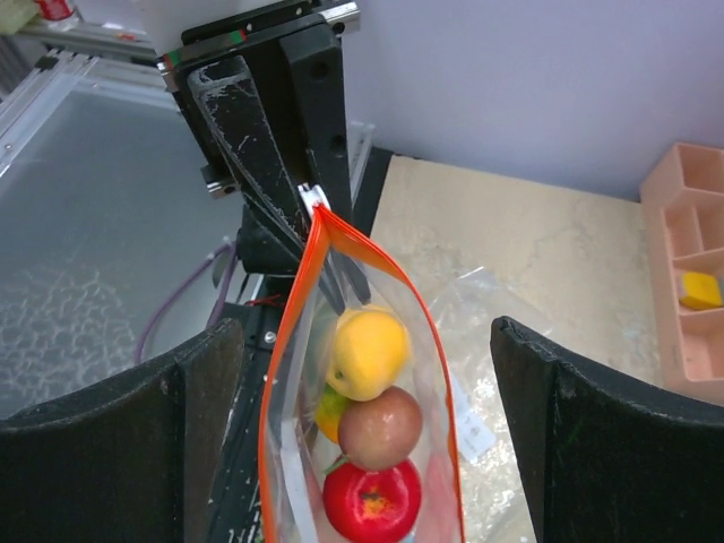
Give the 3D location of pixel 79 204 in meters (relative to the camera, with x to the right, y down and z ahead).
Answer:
(-0.409, -0.103, 0.619)

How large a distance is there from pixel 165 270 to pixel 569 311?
1.724 ft

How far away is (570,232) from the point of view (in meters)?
0.632

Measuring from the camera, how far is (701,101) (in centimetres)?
55.9

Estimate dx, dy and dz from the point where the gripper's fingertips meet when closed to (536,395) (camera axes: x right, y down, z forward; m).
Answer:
(0.042, 0.013, -0.041)

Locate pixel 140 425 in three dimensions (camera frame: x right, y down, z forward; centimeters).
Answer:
(-4.3, 2.8, 8.2)

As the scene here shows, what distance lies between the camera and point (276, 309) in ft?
1.798

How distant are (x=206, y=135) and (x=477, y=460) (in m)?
0.426

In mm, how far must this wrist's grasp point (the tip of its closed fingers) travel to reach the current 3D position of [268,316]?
414

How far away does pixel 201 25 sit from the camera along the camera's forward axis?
0.156m

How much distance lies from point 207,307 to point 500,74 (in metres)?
0.485

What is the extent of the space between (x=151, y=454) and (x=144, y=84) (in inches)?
32.07

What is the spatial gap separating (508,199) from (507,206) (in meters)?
0.013

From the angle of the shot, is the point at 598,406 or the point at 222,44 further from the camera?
the point at 222,44

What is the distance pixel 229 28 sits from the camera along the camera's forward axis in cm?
15.8

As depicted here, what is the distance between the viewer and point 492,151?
697 mm

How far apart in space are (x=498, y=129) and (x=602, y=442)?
0.651m

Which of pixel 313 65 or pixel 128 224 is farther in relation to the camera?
pixel 128 224

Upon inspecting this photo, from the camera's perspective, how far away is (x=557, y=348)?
0.363ft

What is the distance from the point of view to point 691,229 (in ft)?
1.891

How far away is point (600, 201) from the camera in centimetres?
66.1

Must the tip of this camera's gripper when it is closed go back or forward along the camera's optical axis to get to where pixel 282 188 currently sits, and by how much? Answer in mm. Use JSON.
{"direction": "forward", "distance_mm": 38}

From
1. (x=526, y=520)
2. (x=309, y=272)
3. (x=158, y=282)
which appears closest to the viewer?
(x=309, y=272)

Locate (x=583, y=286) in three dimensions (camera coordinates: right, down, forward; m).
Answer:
(0.285, 0.012, 0.590)

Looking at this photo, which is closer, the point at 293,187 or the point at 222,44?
the point at 222,44

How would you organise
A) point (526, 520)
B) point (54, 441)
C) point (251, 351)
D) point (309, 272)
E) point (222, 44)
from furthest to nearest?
point (251, 351), point (526, 520), point (309, 272), point (222, 44), point (54, 441)

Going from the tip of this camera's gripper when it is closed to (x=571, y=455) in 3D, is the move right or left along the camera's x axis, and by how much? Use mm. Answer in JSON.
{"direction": "right", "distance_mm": 42}
